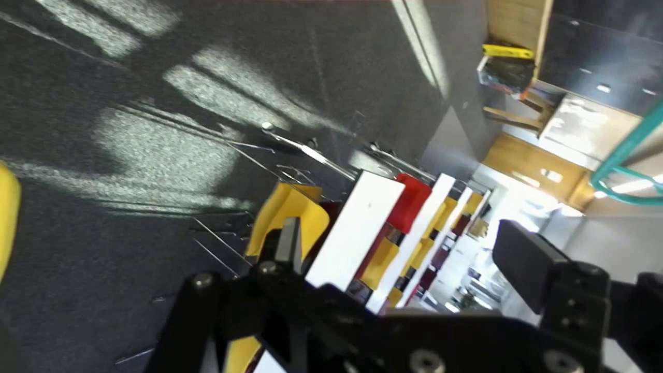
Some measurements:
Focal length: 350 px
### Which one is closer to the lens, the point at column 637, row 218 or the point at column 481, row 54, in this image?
The point at column 481, row 54, I think.

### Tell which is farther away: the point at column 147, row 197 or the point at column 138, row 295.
The point at column 138, row 295 is farther.

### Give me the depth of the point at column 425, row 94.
I'd say 3.86m.

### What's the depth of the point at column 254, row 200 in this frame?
Roughly 2.39m.

